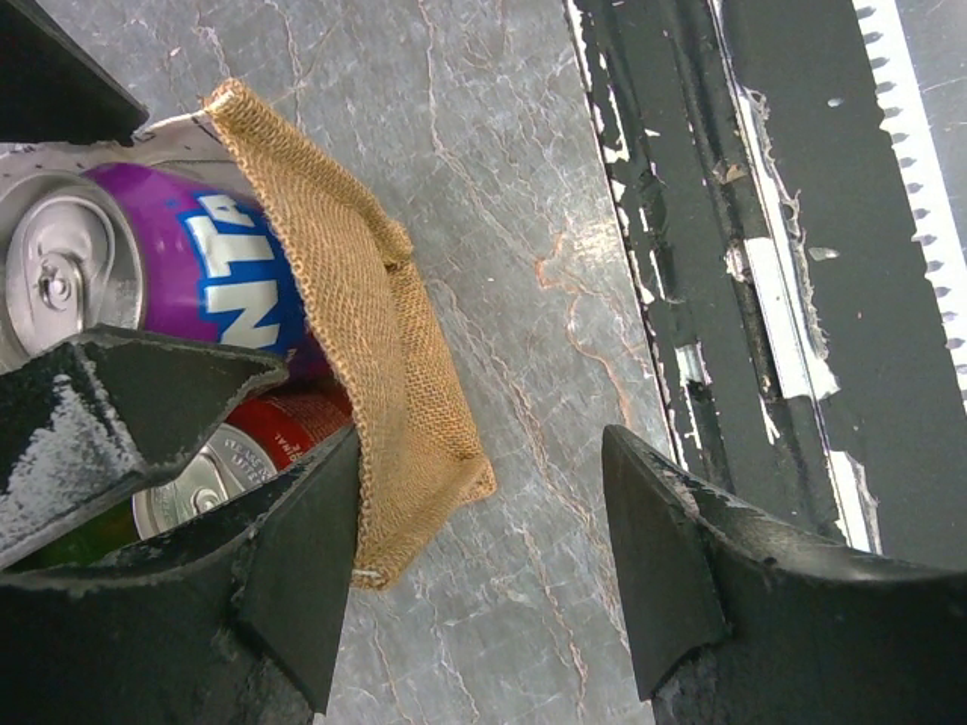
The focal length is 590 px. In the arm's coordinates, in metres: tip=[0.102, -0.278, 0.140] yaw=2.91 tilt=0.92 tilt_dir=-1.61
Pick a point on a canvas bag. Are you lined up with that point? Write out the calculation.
Canvas bag: at (363, 302)
Where the gripper would land, going straight down: (551, 408)
Gap right in the picture ≈ -0.035 m
Gap up in the picture ≈ 0.036 m
Picture right, in the arm's axes = (cos(yaw), sin(yaw)) = (cos(2.91), sin(2.91)) = (-0.973, 0.230)
Picture up, in the arm's axes = (-sin(yaw), cos(yaw)) = (-0.230, -0.973)
Move = gap right × picture right + gap up × picture up = -0.035 × (-0.973, 0.230) + 0.036 × (-0.230, -0.973) = (0.026, -0.043) m
Goal = tip + move = (0.102, -0.278) + (0.026, -0.043) = (0.128, -0.321) m
Length of the move = √(0.026² + (-0.043)²) = 0.050 m
Lined up (within 0.02 m)? 0.050 ≥ 0.02, so no
